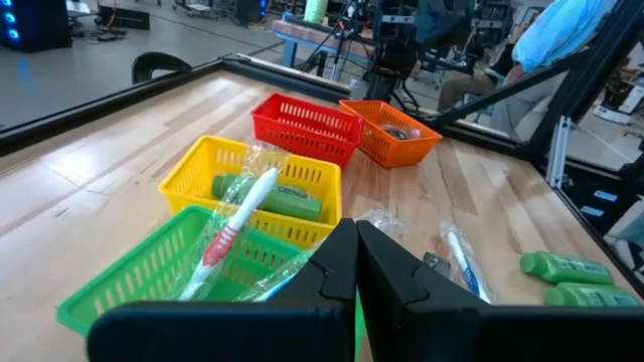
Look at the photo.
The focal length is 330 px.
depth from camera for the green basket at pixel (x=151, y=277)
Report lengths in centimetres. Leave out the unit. 22
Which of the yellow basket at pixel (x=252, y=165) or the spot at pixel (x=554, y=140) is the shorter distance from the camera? yellow basket at pixel (x=252, y=165)
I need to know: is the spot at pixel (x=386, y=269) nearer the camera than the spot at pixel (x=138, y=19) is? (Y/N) Y
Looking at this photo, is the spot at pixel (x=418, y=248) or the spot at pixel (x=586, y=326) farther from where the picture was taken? spot at pixel (x=418, y=248)
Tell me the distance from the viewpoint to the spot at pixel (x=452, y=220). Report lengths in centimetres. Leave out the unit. 43
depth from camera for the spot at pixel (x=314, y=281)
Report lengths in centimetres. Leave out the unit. 7
